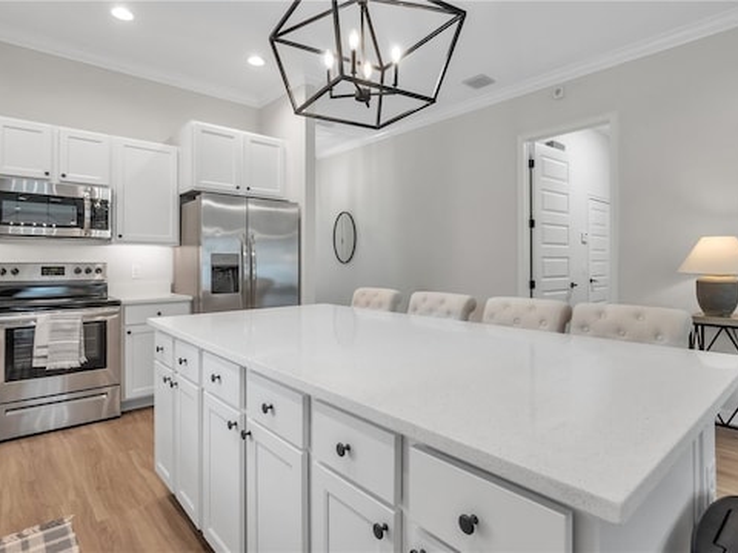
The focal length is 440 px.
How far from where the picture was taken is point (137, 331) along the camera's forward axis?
3.57 m

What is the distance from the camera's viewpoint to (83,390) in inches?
131

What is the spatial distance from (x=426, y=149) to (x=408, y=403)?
15.3 feet

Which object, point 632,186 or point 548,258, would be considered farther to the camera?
point 548,258

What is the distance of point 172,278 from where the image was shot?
422cm

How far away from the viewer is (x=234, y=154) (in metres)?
4.00

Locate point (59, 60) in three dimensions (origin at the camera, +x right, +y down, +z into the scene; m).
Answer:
(-2.56, -1.79, 3.70)

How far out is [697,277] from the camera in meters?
3.22

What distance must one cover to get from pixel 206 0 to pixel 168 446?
283 cm

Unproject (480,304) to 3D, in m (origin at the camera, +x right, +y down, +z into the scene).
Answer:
(1.17, 0.30, 4.56)

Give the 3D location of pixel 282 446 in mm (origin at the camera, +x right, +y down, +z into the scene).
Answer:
(-258, 507, 1317)

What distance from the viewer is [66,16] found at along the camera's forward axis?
3226 mm

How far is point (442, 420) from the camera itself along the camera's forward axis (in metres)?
0.87

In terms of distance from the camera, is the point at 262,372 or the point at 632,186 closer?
the point at 262,372

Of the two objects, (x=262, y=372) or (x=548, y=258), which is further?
(x=548, y=258)

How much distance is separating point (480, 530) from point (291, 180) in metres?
3.92

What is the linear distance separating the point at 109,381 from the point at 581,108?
4.52 m

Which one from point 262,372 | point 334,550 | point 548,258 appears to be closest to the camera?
point 334,550

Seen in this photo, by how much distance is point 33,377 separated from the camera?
3.14m

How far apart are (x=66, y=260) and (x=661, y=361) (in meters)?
4.13

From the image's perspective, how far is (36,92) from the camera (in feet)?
11.8

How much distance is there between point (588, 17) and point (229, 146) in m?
3.03

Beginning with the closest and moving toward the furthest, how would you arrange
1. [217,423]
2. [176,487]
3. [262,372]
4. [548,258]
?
[262,372], [217,423], [176,487], [548,258]
